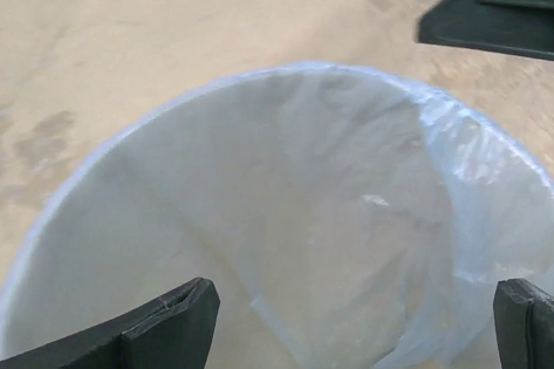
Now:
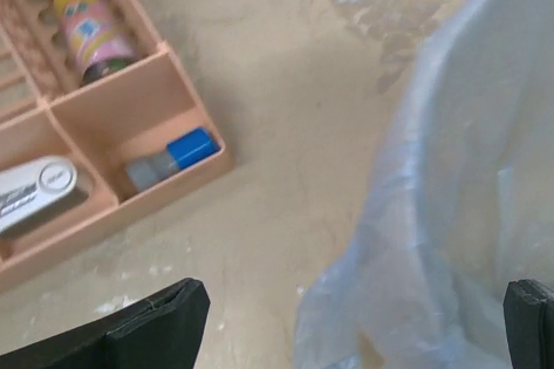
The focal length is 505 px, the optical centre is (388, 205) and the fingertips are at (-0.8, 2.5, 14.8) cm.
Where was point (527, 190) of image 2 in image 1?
[286, 303]
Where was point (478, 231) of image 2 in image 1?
[274, 353]
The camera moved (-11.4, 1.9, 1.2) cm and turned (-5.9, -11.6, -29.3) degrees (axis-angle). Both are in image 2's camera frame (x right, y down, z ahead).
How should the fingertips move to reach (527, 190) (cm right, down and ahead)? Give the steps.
Match in image 1: (286, 303)
Lens distortion: small
With the camera's turn undone = (286, 303) rotated by (5.9, 11.6, 29.3) degrees = (365, 215)
Shift in x = 365 - 527 = -162 px
Pixels from centre = 365 - 388 = -23 px
Depth = (focal length × move right - pixels from centre × move ahead) / shift = (505 × (-11.4) - (-23) × 1.2) / (-162) = (-5757 - (-27.6)) / (-162) = -5729.4 / (-162) = 35.4 cm
Right of the camera = (x - centre x) × depth / focal length = (527 - 388) × 35.4 / 505 = 9.7 cm
Down from the camera = (y - centre y) × depth / focal length = (190 - 205) × 35.4 / 505 = -1.1 cm
From the fingertips = (right, down, depth) - fingertips = (9.7, -1.1, 35.4) - (-0.8, 2.5, 14.8) = (10.5, -3.6, 20.6) cm
Between the fingers? no
